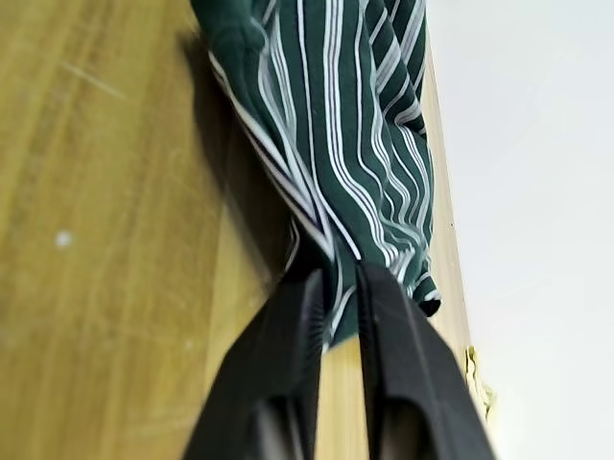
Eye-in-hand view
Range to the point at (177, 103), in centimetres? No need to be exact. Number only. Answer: 10
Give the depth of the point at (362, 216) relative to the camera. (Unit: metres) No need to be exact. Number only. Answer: 0.15
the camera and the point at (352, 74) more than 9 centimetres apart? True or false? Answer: True.
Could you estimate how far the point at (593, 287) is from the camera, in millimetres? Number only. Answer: 525
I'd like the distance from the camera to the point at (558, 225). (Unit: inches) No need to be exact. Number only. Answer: 22
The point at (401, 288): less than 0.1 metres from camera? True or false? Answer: True.
